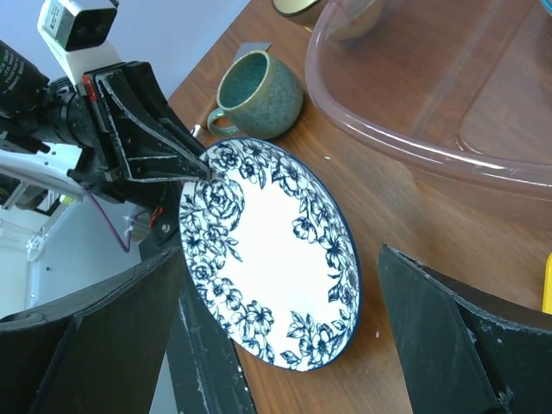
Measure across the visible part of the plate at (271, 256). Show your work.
True span ≈ 20.9 cm
Edge pixels: (215, 144), (325, 364)
Apparent span = √((325 - 215)² + (364 - 144)²) = 246 px
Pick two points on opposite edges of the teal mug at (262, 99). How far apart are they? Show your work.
True span ≈ 12.0 cm
Edge pixels: (219, 86), (300, 112)
Apparent span = √((300 - 219)² + (112 - 86)²) = 85 px
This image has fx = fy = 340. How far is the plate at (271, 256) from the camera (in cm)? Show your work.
Distance from the camera = focal length · true span / apparent span = 340 · 20.9 / 246 = 28.9 cm
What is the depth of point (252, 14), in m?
0.661
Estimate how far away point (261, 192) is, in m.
0.297
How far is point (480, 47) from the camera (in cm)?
34.9
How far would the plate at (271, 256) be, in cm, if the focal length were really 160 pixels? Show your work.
Distance from the camera = focal length · true span / apparent span = 160 · 20.9 / 246 = 13.6 cm
